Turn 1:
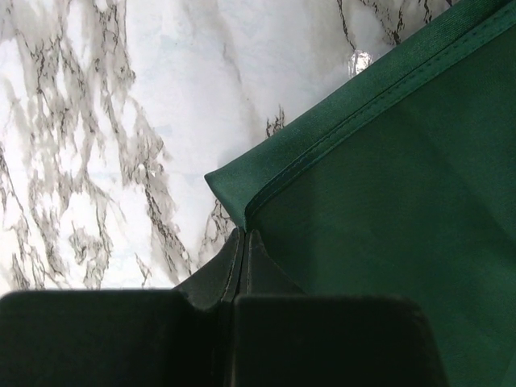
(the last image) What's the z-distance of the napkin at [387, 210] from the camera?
The distance from the camera to the napkin at [387, 210] comes out to 0.149 m.
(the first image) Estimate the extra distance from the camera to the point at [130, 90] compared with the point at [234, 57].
The distance from the camera to the point at [130, 90] minus the distance to the point at [234, 57] comes out to 0.029 m.
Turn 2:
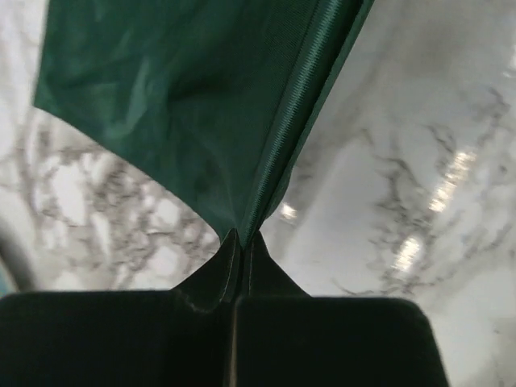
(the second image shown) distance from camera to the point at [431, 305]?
Along the camera's viewing axis, the point at [431, 305] is 0.201 m out.
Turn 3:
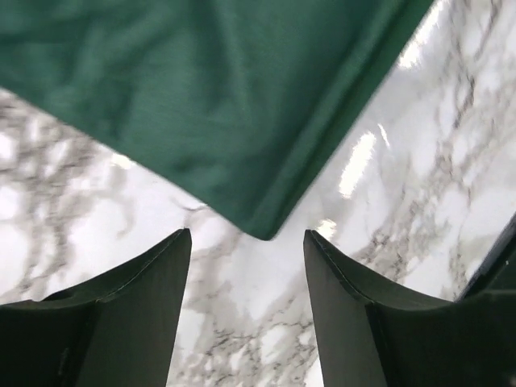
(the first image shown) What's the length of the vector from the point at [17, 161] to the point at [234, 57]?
The 3D distance between the point at [17, 161] and the point at [234, 57] comes to 0.208 m.
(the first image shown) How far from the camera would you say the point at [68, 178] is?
The distance from the camera to the point at [68, 178] is 0.239 m.
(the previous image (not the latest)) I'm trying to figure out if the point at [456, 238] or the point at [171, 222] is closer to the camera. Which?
Between the point at [456, 238] and the point at [171, 222], the one that comes first in depth is the point at [456, 238].
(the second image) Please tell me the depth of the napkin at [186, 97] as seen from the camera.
From the look of it, the napkin at [186, 97] is 0.214 m from the camera.
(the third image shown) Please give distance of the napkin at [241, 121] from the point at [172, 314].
The direct distance between the napkin at [241, 121] and the point at [172, 314] works out to 0.132 m.
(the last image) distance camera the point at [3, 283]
From the lens, the point at [3, 283] is about 0.270 m away.
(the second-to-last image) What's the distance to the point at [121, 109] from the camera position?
The point at [121, 109] lies at roughly 0.231 m from the camera.
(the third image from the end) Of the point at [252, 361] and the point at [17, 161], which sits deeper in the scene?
Comparing the point at [252, 361] with the point at [17, 161], the object at greater depth is the point at [17, 161].
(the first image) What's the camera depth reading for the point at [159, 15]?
The distance from the camera to the point at [159, 15] comes out to 0.184 m.
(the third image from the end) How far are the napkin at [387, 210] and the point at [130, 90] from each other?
The distance from the napkin at [387, 210] to the point at [130, 90] is 0.171 m.
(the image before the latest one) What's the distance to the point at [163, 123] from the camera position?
From the lens, the point at [163, 123] is about 0.225 m away.
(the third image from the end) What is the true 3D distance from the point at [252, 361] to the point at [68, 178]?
The distance separating the point at [252, 361] and the point at [68, 178] is roughly 0.257 m.
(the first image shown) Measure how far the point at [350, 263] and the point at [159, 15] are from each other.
distance from the point at [350, 263] to the point at [159, 15] is roughly 0.177 m
